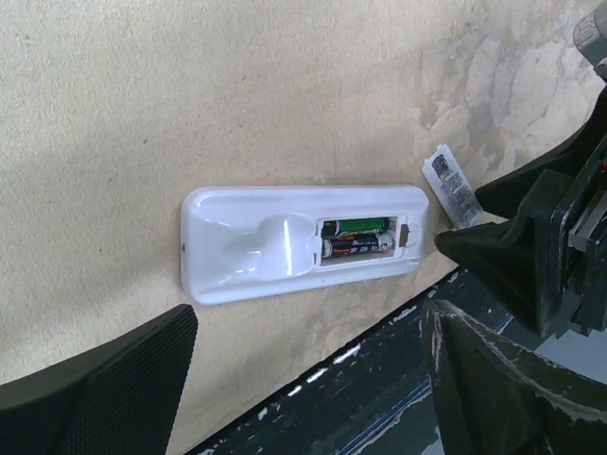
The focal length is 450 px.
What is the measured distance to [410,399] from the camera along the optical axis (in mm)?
286

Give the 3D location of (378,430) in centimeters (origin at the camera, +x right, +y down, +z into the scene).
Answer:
(4.7, 12.8, 27.6)

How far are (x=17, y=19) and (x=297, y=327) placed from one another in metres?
0.171

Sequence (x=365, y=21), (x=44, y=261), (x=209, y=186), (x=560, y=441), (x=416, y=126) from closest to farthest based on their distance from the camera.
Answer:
(x=560, y=441), (x=44, y=261), (x=209, y=186), (x=365, y=21), (x=416, y=126)

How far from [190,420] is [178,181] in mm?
113

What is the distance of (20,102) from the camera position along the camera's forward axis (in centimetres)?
15.7

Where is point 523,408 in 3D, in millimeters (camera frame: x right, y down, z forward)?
(38, 31, 73)

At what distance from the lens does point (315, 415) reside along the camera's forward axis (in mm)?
252

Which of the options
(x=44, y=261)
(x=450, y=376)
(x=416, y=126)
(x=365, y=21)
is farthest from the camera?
(x=416, y=126)

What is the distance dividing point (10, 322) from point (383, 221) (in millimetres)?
162

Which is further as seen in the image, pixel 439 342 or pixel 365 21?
pixel 365 21

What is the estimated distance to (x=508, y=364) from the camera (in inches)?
3.45

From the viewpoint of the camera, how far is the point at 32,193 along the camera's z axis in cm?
16.5

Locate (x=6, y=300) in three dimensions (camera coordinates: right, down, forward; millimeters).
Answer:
(-106, 26, 167)

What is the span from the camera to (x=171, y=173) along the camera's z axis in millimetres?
187

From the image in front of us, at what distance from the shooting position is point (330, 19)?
0.682 ft

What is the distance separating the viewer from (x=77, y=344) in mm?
183

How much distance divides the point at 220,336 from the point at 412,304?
0.408 feet

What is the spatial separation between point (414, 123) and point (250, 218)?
0.117 meters

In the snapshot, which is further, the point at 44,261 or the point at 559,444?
the point at 44,261

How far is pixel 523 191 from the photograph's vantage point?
0.243m

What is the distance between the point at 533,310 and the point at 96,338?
0.205 metres

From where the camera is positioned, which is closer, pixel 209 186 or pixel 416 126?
pixel 209 186
